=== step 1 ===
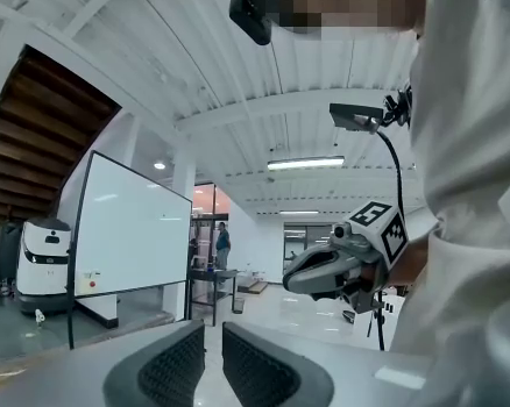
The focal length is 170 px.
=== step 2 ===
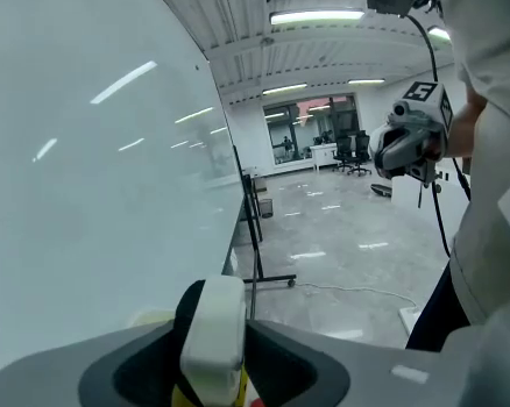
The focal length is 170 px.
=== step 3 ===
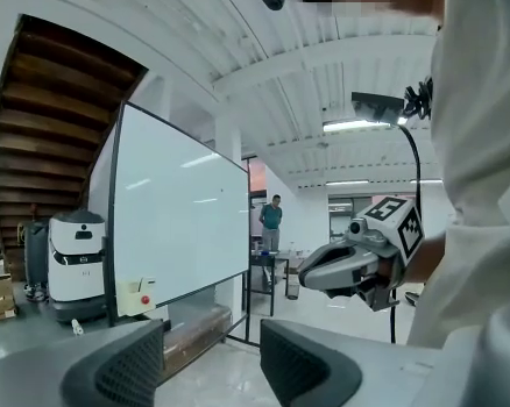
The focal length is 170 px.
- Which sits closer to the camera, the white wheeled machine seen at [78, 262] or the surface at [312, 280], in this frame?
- The surface at [312, 280]
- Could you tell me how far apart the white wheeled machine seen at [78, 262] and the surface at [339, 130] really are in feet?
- 14.1 ft
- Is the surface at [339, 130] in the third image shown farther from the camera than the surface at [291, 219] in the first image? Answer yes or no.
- No
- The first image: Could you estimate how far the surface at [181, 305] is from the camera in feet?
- 6.2 ft
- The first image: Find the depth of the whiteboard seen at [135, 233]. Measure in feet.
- 3.6 ft
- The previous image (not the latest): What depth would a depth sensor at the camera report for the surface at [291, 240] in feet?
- 7.1 ft
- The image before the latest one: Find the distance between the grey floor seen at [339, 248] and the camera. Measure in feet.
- 6.1 ft
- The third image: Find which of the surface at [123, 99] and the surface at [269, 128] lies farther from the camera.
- The surface at [269, 128]
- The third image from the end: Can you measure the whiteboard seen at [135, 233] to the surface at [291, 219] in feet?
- 17.7 ft
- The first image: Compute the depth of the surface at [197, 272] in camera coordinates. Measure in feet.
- 8.0 ft
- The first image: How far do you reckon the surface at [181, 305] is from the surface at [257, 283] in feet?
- 12.7 ft
